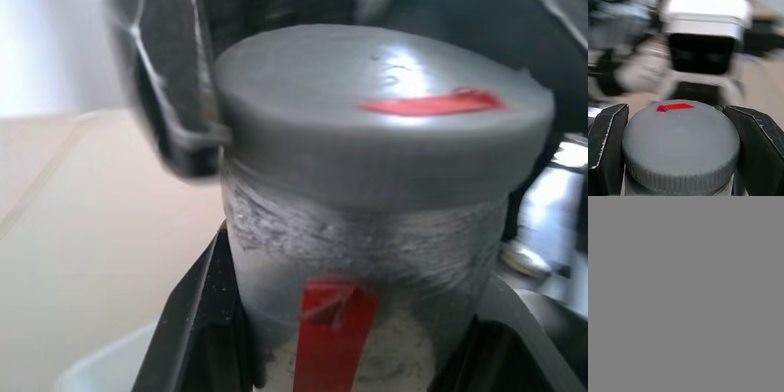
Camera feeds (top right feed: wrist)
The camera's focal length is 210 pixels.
Between the lid @ (x=681, y=145) and the spot at (x=700, y=80), the more distant from the lens is the spot at (x=700, y=80).
The estimated depth of the spot at (x=744, y=143) from the camera is 0.085 metres.
From the camera's viewpoint, the closer of the spot at (x=658, y=66) and the spot at (x=690, y=174) is the spot at (x=690, y=174).
The vector from the lid @ (x=681, y=145) to the spot at (x=703, y=147) has a length of 0.008 metres.
Taking depth into account, the spot at (x=714, y=139) and the spot at (x=744, y=143) are 0.012 metres apart.
The scene depth at the spot at (x=703, y=147) is 0.079 metres.
The spot at (x=714, y=139) sits 0.082 metres from the camera.
From where the picture was taken, the spot at (x=720, y=156) is about 0.076 metres away.
